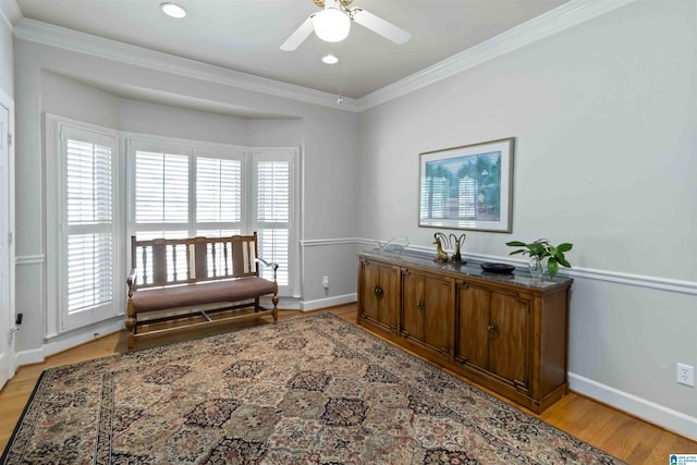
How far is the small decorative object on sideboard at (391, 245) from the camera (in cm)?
395.1
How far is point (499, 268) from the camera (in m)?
2.717
